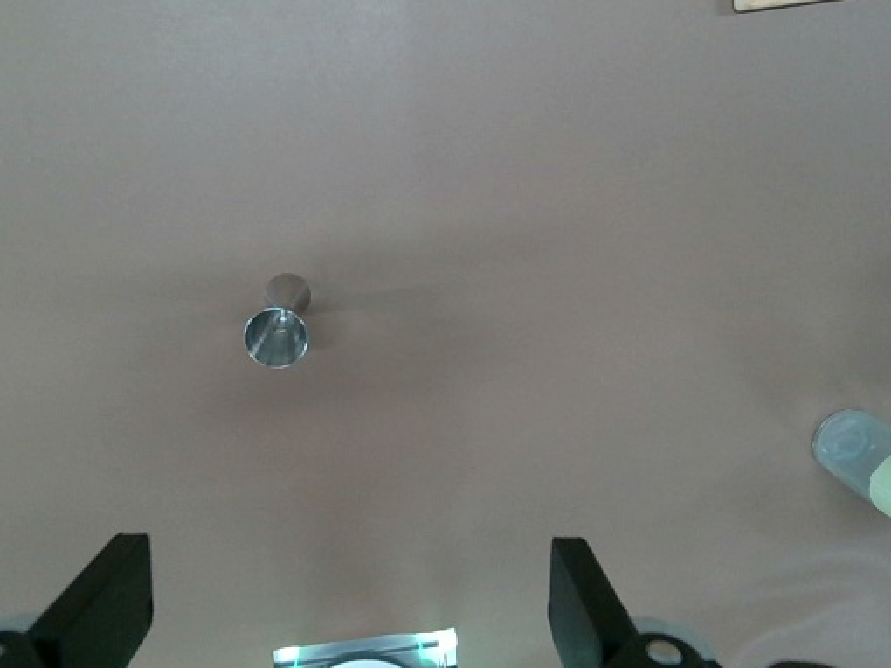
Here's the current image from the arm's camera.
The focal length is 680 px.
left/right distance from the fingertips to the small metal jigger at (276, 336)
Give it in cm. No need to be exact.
left by 8 centimeters
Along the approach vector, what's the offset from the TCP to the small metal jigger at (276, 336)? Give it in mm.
346 millimeters
